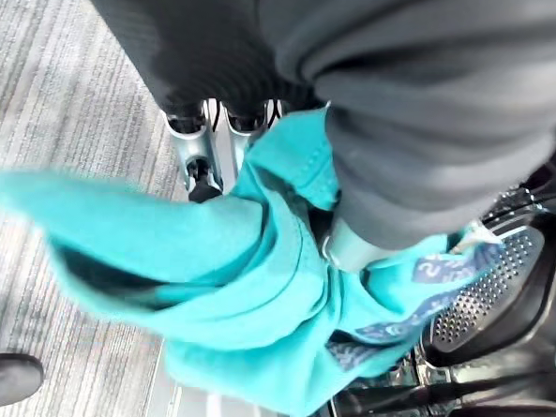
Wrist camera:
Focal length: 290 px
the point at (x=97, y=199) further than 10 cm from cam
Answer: No
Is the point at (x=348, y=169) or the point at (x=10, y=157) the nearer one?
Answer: point at (x=348, y=169)
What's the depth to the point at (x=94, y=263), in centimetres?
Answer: 8.6
